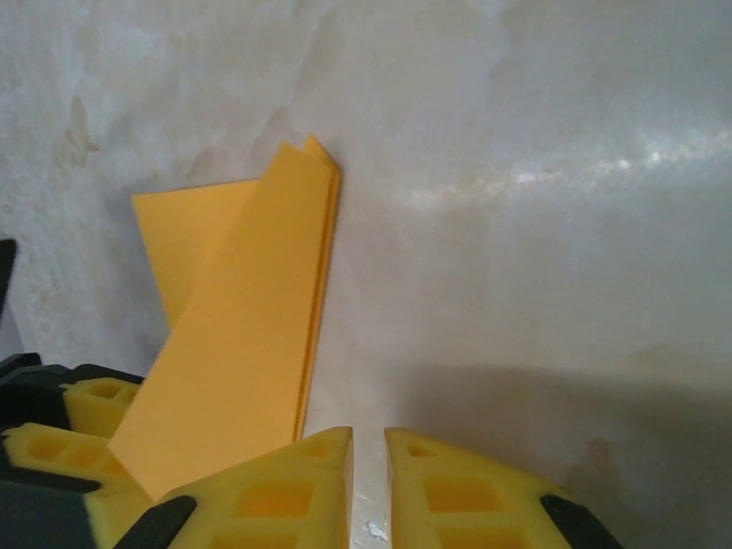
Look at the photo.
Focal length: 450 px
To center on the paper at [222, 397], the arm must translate left.
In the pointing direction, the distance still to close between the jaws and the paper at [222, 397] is 0.025 m.
